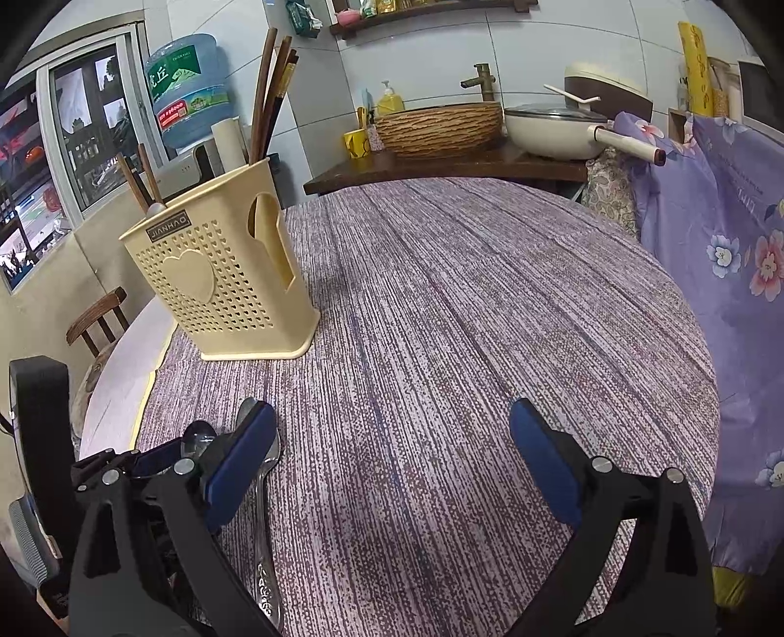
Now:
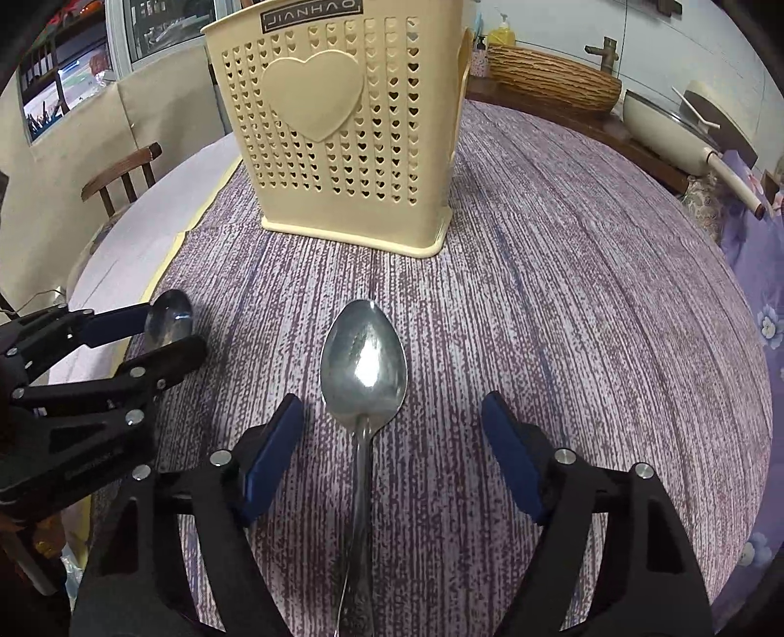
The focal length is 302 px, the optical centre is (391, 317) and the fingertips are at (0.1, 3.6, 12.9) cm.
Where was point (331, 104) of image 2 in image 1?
[203, 281]
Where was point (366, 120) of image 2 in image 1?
[223, 285]
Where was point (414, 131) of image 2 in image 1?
[248, 285]
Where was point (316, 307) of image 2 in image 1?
[235, 407]
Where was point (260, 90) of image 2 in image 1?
[165, 277]
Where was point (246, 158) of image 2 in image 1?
[175, 317]
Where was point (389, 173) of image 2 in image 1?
[251, 312]
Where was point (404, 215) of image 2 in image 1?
[273, 334]
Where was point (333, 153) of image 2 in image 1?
[218, 307]
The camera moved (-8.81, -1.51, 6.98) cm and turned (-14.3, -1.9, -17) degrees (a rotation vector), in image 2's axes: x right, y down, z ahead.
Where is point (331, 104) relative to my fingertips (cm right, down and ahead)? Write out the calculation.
In image 1: (203, 281)
Lens distortion: too large to triangulate
Depth ≈ 11.3 cm
Right of the camera ≈ -2.8 cm
Down from the camera ≈ -9.9 cm
Offset = (right, down, depth) − fingertips = (-2.8, -9.9, 11.3) − (0.1, 3.6, 12.9) = (-2.9, -13.5, -1.6) cm
Between the fingers? no
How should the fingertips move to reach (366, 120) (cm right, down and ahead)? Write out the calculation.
In image 1: (223, 285)
Lens distortion: too large to triangulate
Depth ≈ 11.8 cm
Right of the camera ≈ -1.2 cm
Down from the camera ≈ -9.1 cm
Offset = (right, down, depth) − fingertips = (-1.2, -9.1, 11.8) − (0.1, 3.6, 12.9) = (-1.3, -12.7, -1.1) cm
Between the fingers? no
